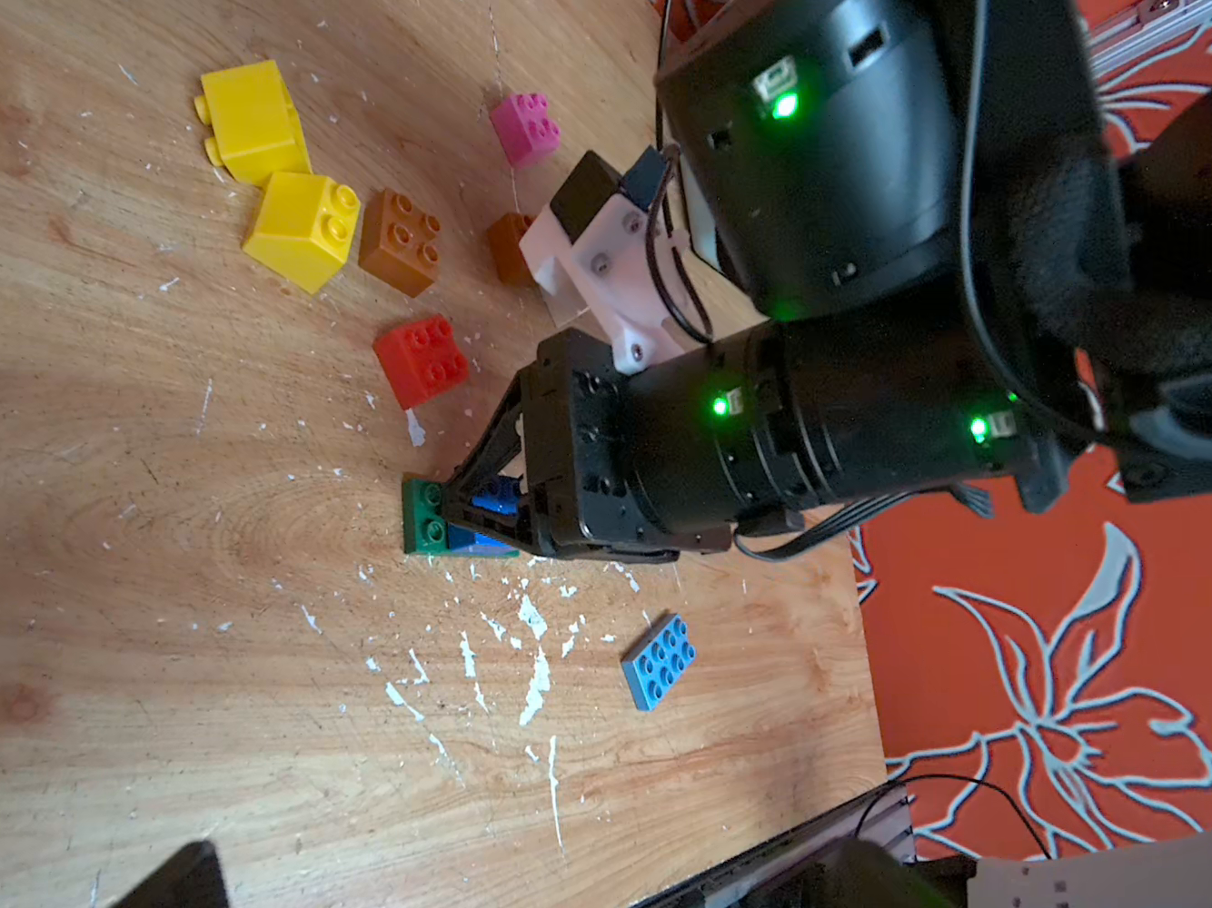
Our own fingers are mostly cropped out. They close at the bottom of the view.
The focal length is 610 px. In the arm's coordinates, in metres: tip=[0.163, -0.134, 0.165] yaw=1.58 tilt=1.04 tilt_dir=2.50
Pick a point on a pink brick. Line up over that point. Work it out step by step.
Pink brick: pixel (523, 129)
Where the gripper would land: (186, 790)
Gap right in the picture ≈ 0.133 m
Gap up in the picture ≈ 0.340 m
Picture right, in the arm's axes = (cos(yaw), sin(yaw)) = (cos(1.58), sin(1.58)) = (-0.009, 1.000)
Picture up, in the arm's axes = (-sin(yaw), cos(yaw)) = (-1.000, -0.009)
Move = gap right × picture right + gap up × picture up = 0.133 × (-0.009, 1.000) + 0.340 × (-1.000, -0.009) = (-0.341, 0.130) m
Goal = tip + move = (0.163, -0.134) + (-0.341, 0.130) = (-0.178, -0.004) m
Length of the move = √((-0.341)² + 0.130²) = 0.365 m
Already lined up (within 0.02 m)? 0.365 ≥ 0.02, so no
